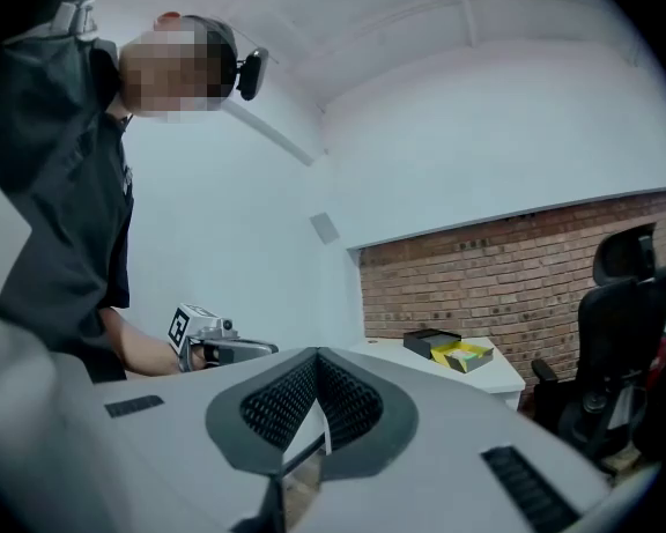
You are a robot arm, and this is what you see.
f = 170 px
### The black box at (426, 340) is how far from the camera?
[A] 19.9 inches [B] 32.3 inches
B

### Measure the black box at (426, 340) to the yellow box at (463, 353), straight line.
[A] 12.3 inches [B] 7.9 inches
B

### How much further from the lens than the yellow box at (463, 353) is the spot at (390, 346)?
[A] 13.7 inches [B] 3.3 inches [C] 6.7 inches
A

### At what distance from the camera does the spot at (297, 243) appear?
[A] 23.8 inches [B] 7.4 inches [C] 13.3 inches [D] 42.6 inches
D

### How far off is the spot at (311, 222) from whoever took this picture?
[A] 22.2 inches [B] 48.7 inches [C] 106.9 inches
B

